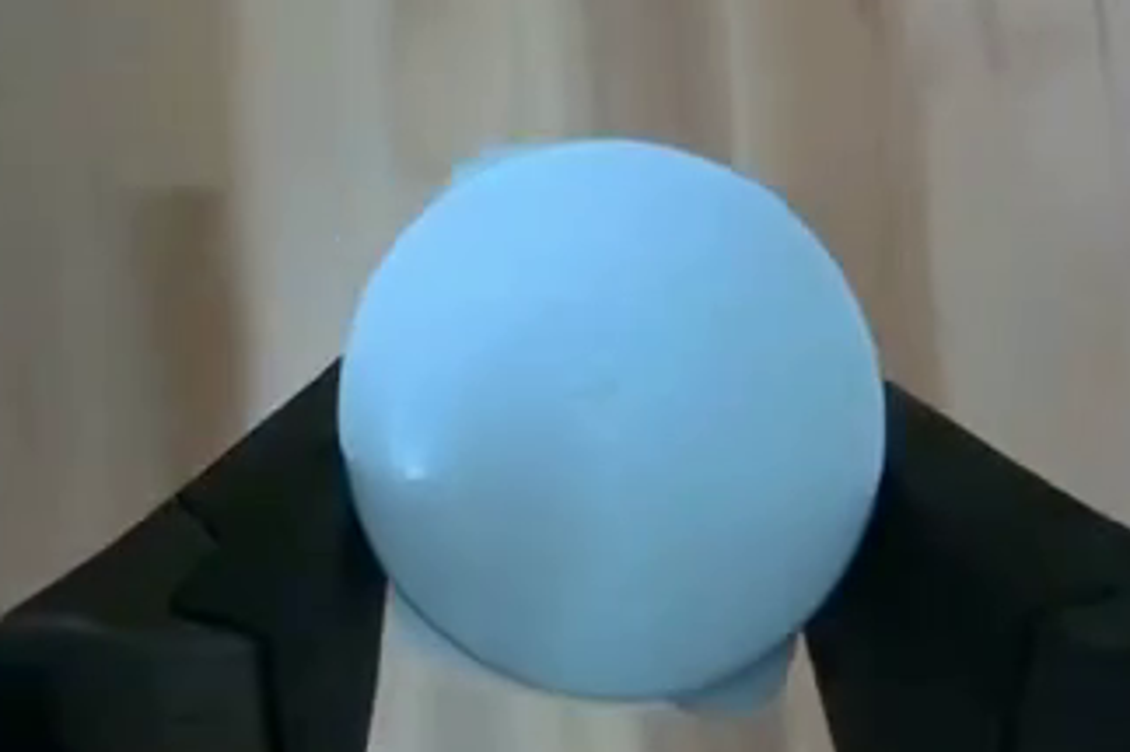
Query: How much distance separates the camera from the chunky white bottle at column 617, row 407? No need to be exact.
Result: 8 cm.
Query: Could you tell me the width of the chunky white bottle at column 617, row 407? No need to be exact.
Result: 4 cm.
